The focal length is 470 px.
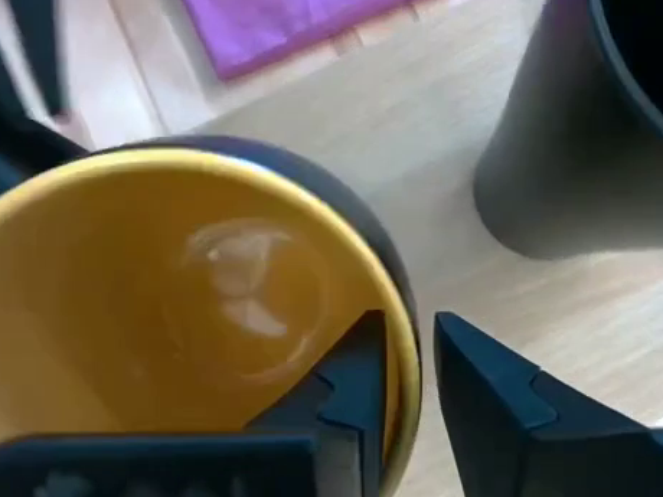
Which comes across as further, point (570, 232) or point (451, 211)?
point (451, 211)

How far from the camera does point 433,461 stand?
0.191 meters

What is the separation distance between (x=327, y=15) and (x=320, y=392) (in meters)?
0.368

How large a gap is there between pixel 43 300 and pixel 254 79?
297 mm

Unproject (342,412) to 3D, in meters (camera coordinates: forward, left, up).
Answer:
(0.061, -0.002, -0.021)

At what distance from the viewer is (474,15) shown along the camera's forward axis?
0.708 ft

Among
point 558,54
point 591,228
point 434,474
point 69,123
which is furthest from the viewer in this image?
point 69,123

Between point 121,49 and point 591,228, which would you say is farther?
point 121,49

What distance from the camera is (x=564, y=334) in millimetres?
191

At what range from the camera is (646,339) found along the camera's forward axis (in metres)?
0.183

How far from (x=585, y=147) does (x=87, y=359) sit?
13.1 centimetres

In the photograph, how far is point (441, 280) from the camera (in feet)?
0.661

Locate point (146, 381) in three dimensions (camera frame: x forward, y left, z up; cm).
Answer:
(14.2, 5.4, -3.9)

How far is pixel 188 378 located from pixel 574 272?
158 millimetres

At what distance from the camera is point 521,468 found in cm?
6.1

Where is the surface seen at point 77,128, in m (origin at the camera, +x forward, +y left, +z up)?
(0.385, 0.196, 0.093)

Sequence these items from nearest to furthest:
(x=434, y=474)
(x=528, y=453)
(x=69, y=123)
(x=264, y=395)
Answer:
(x=528, y=453) < (x=264, y=395) < (x=434, y=474) < (x=69, y=123)

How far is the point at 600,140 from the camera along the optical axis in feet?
0.266

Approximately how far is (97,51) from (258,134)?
25.8 centimetres

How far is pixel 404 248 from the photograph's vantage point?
0.205 meters

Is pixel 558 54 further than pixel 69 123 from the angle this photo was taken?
No

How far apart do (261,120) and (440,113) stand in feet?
0.268

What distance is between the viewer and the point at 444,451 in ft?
0.627
